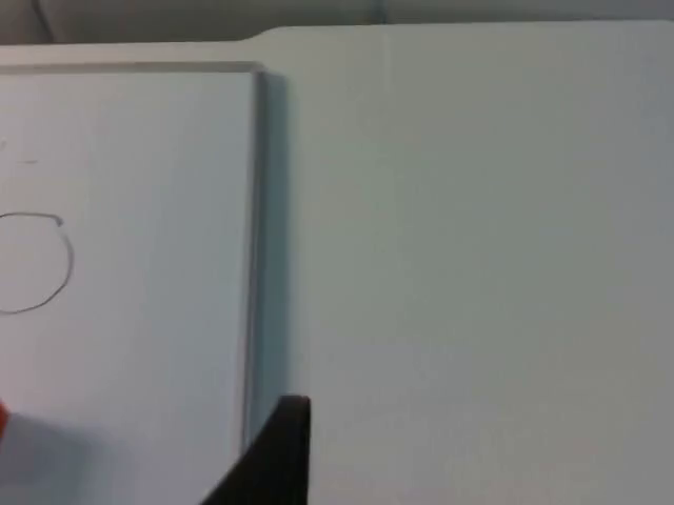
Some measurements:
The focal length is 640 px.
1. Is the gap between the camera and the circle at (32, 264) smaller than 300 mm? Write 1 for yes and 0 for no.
0
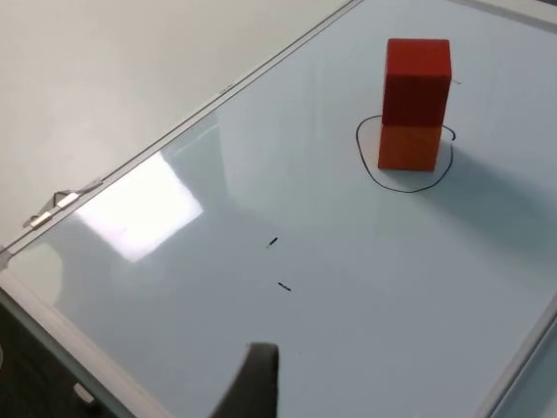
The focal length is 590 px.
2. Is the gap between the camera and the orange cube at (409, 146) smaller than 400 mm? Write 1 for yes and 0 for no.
0
